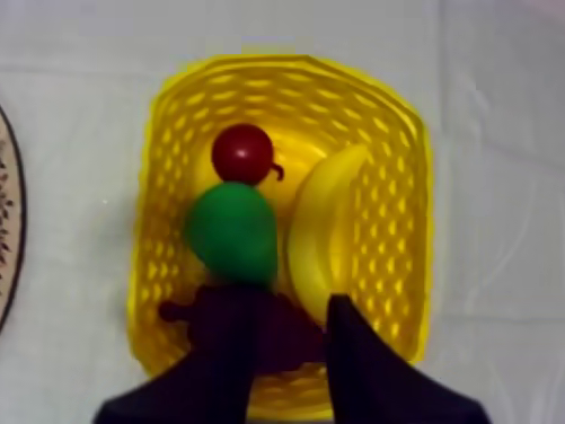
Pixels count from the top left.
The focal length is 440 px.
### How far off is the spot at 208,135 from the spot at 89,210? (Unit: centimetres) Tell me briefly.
11.2 centimeters

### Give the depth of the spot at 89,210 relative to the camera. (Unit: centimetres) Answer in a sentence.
The camera is 32.5 centimeters from the spot at 89,210.

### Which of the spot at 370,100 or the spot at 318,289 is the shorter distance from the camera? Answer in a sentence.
The spot at 370,100 is the nearer one.

